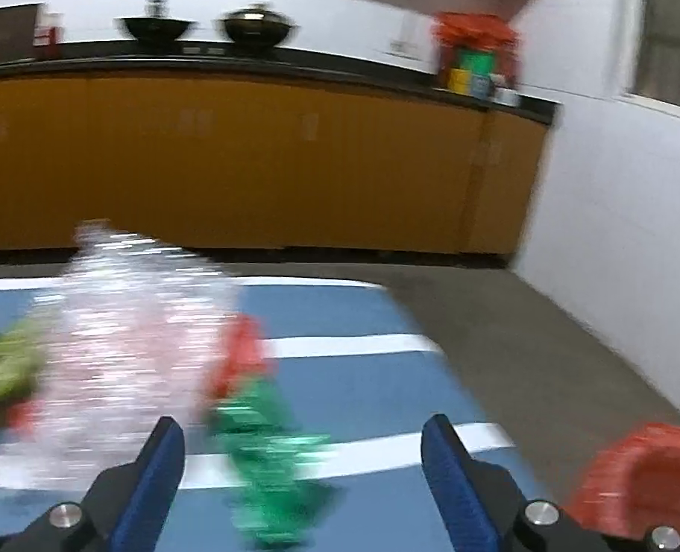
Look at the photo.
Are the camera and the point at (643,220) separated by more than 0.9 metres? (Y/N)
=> Y
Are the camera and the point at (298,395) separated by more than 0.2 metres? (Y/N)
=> Y
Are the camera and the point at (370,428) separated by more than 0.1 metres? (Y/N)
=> Y
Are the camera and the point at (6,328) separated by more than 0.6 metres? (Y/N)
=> N
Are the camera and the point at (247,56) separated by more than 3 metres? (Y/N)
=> N
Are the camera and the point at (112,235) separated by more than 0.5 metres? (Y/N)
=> N
